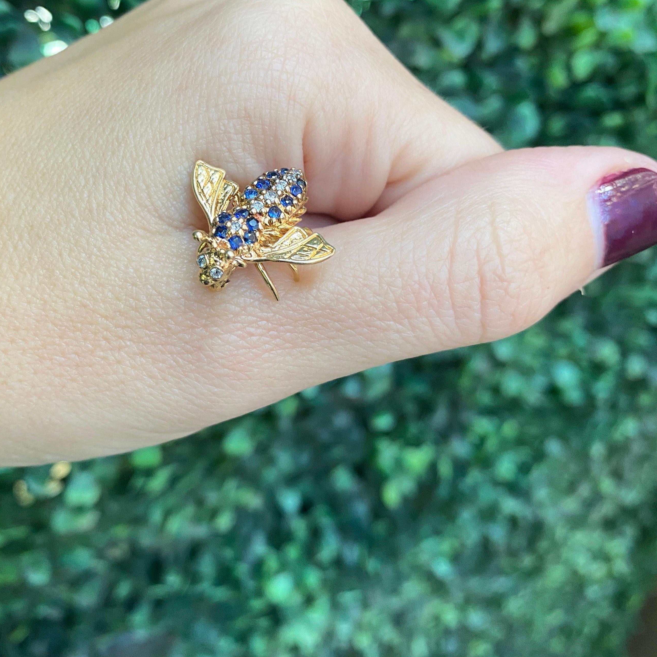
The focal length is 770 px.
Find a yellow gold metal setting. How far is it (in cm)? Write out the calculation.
Position in the image: (253, 224)
Endpoints: (205, 216), (331, 245)
Apparent span = √((331 − 205)² + (245 − 216)²) = 129 px
Real span ≈ 1.8 cm
Distance from the camera = focal length × real span ÷ apparent span = 770 × 1.8 ÷ 129 = 10.7 cm
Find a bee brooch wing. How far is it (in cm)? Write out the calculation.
Position in the image: (294, 248)
Endpoints: (247, 257), (331, 245)
Apparent span = √((331 − 247)² + (257 − 245)²) = 85 px
Real span ≈ 1.2 cm
Distance from the camera = focal length × real span ÷ apparent span = 770 × 1.2 ÷ 85 = 10.9 cm
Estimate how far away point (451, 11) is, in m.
0.159
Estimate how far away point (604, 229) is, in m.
0.118
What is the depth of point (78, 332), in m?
0.114
